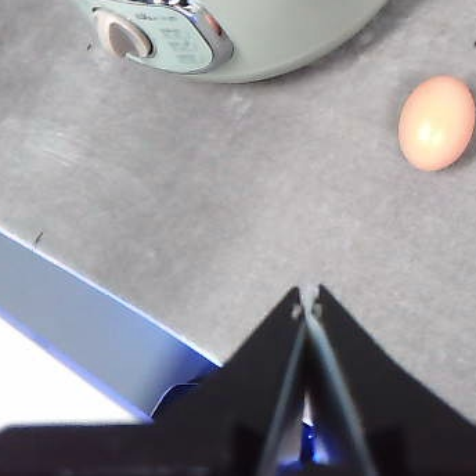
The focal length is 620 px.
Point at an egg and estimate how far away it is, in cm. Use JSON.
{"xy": [437, 118], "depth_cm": 35.8}
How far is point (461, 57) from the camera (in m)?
0.41
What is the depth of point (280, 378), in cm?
9.0
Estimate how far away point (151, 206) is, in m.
0.43
